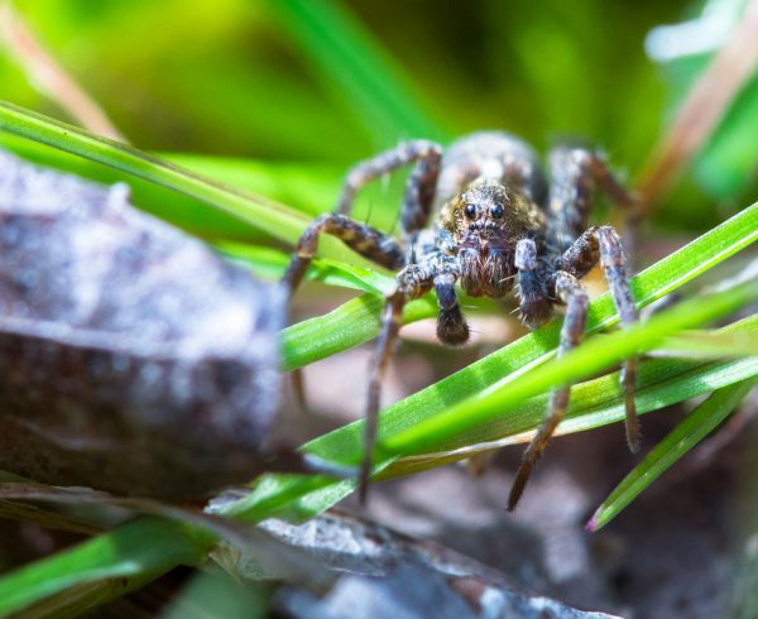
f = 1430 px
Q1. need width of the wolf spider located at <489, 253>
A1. 1.6 centimeters

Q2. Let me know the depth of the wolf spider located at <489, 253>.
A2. 5.9 centimeters

